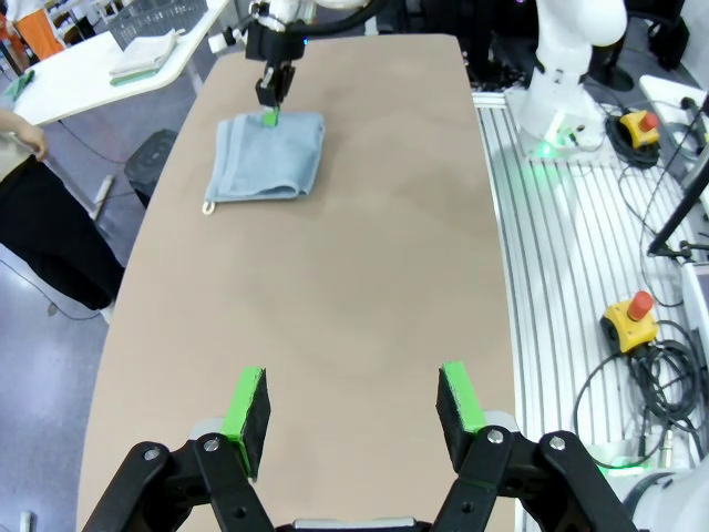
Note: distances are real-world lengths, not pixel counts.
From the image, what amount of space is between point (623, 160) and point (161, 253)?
0.98 metres

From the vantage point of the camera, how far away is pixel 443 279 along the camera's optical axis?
1.742ft

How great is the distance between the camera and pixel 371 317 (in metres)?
0.52

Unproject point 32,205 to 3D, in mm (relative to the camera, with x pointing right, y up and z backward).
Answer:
(-850, 185, -816)

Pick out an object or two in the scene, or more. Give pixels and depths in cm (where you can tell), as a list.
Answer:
- folded towel (142, 53): 92.2 cm
- dark wire basket (167, 14)

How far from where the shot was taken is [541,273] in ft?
2.18

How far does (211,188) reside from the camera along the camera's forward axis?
0.64 metres

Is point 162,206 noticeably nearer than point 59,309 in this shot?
Yes

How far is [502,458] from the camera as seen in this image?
9.0 centimetres

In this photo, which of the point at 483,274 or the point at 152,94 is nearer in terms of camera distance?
the point at 483,274

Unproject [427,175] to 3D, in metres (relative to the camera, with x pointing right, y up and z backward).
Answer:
(0.118, 0.158, -0.617)

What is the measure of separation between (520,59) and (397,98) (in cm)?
195.1

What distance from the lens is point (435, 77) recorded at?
74.2cm

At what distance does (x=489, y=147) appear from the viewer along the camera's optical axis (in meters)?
0.81

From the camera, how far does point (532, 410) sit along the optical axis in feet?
1.84

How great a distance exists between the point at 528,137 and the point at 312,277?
1.949 feet

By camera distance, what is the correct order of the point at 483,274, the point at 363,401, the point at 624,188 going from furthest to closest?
the point at 624,188
the point at 483,274
the point at 363,401

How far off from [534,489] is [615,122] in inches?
39.17
